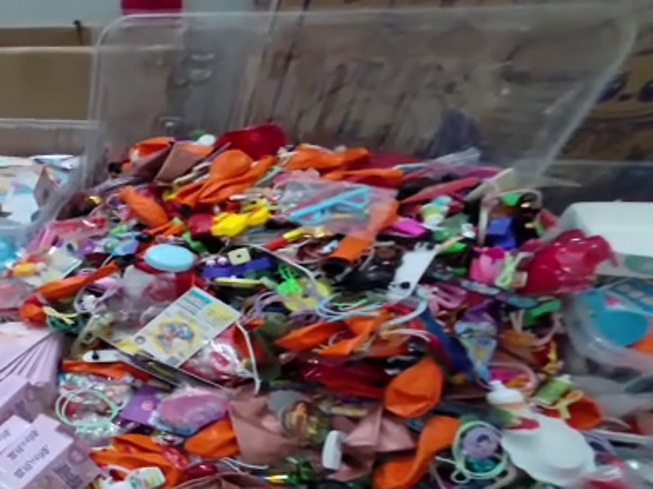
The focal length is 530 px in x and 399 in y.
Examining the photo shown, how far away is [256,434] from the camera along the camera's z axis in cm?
41.3

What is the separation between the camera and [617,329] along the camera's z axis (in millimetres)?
594

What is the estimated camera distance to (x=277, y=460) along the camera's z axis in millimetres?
417

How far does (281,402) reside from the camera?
1.476ft

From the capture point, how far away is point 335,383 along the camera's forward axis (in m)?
0.491

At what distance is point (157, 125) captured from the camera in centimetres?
77.6

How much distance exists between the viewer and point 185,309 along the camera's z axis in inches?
18.94

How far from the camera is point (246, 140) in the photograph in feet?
2.153

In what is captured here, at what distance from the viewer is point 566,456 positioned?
501mm

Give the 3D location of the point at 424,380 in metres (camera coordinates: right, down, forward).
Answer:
(0.073, 0.133, 0.467)
